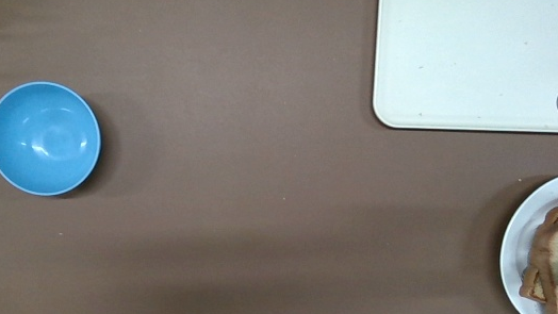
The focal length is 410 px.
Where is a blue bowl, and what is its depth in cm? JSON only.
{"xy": [43, 129], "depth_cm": 52.6}
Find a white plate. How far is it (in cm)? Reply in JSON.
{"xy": [530, 214], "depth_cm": 53.6}
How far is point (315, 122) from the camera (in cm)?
54.0
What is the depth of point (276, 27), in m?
0.527
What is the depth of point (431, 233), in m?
0.555
